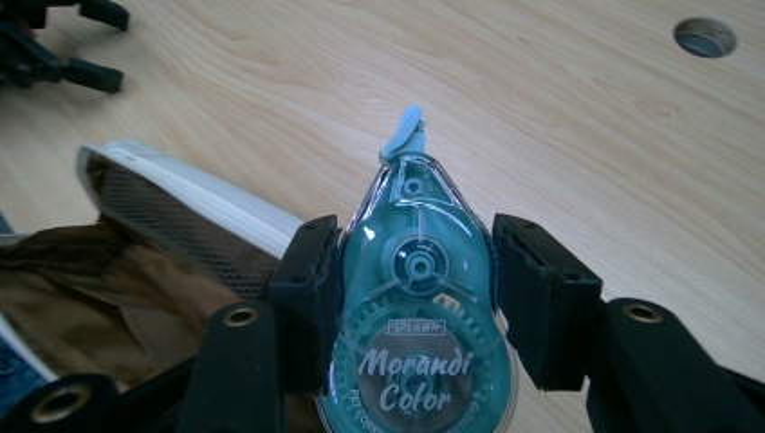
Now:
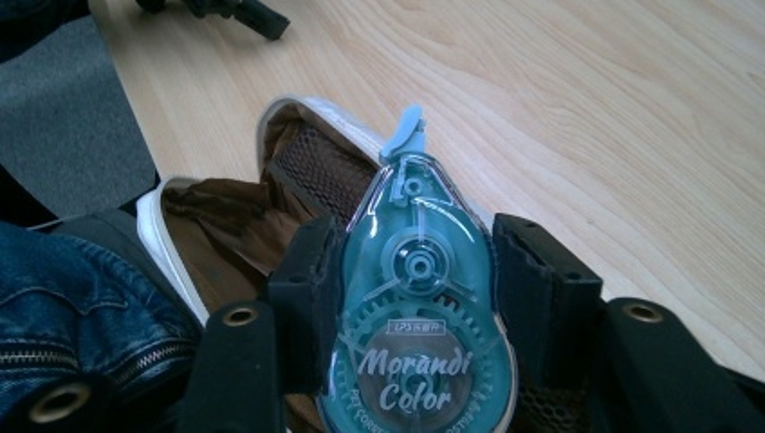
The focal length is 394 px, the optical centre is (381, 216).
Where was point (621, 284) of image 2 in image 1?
hidden
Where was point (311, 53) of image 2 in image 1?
[152, 97]
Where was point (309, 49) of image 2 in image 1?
[150, 94]
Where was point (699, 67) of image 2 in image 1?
[480, 40]
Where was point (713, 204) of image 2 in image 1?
[502, 149]
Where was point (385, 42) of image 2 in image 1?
[218, 73]
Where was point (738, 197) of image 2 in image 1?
[519, 139]
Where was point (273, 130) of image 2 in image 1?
[94, 176]
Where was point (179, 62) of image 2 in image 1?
[24, 131]
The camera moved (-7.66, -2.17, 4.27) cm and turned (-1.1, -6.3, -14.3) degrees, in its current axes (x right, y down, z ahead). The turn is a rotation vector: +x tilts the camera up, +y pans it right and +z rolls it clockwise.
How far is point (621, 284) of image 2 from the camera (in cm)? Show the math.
Same point in image 1: hidden, so can't triangulate
Depth ≈ 23.6 cm
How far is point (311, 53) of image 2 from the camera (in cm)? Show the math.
Same point in image 1: (152, 97)
Lens distortion: small
Without the rotation = (152, 97) rotated by (1.1, 6.3, 14.3) degrees = (240, 50)
Shift in x = 240 - 311 = -71 px
Pixels from centre = 240 - 381 = -141 px
Depth = (focal length · move right - pixels from centre · move ahead) / shift = (394 · (-7.66) - (-141) · 4.27) / (-71) = (-3018.04 - (-602.07)) / (-71) = -2415.97 / (-71) = 34.0 cm
